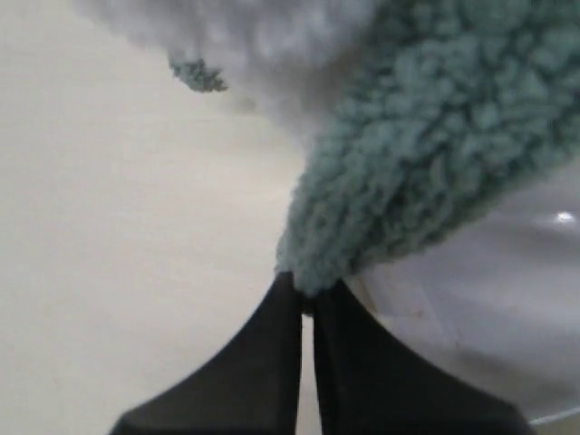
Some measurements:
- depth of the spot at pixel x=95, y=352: 0.241 m
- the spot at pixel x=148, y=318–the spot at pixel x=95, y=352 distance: 0.042 m
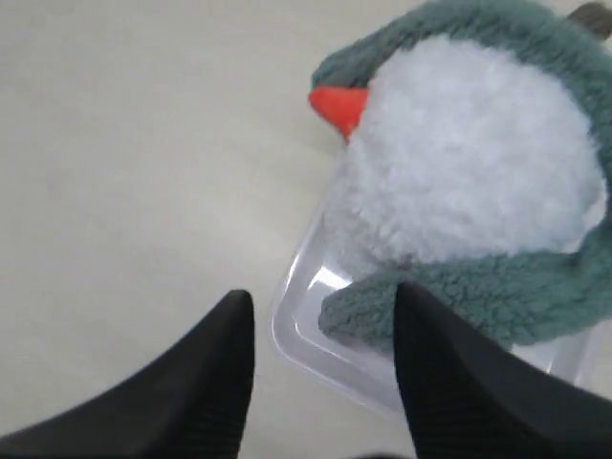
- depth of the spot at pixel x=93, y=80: 0.430 m
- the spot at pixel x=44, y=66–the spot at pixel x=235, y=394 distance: 0.450 m
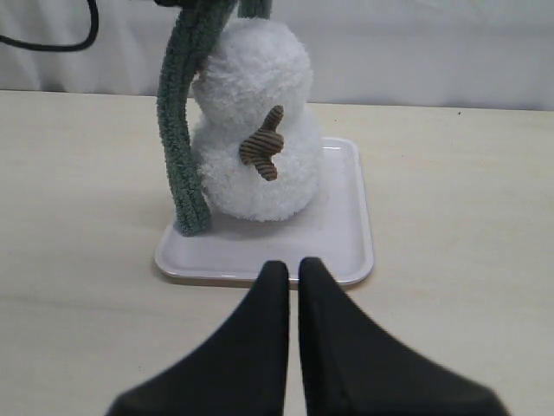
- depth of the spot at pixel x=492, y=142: 0.569 m
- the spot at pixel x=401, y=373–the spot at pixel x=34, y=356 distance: 0.334 m
